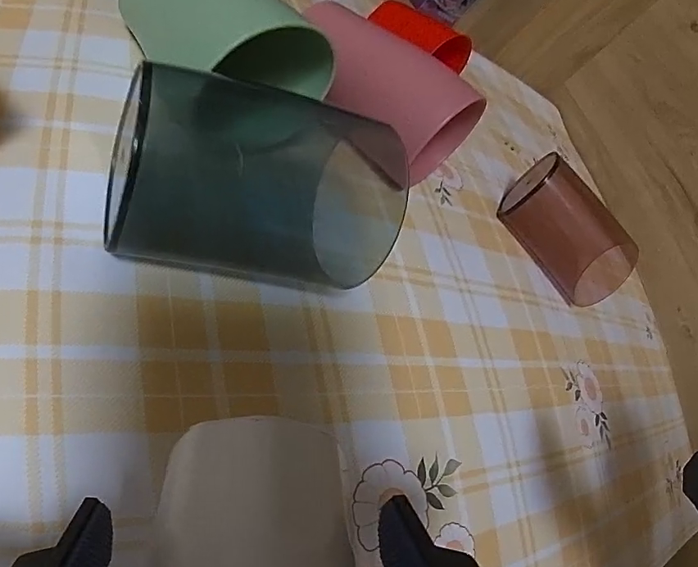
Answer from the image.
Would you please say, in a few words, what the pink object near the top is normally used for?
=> Holding drinks
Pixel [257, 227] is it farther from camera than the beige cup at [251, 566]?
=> yes
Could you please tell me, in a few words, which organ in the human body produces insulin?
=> The pancreas
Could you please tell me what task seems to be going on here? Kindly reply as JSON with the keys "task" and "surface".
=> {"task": "picking up or handling cups with a gripper", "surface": "table covered with a checked cloth"}
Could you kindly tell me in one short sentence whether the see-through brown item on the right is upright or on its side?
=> It is lying on its side.
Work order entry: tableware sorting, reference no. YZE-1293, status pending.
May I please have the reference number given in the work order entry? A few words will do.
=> YZE-1293
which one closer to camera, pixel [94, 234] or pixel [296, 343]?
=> pixel [94, 234]
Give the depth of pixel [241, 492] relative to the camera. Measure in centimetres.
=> 10.2 cm
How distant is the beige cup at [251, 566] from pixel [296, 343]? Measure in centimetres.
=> 10.5 cm
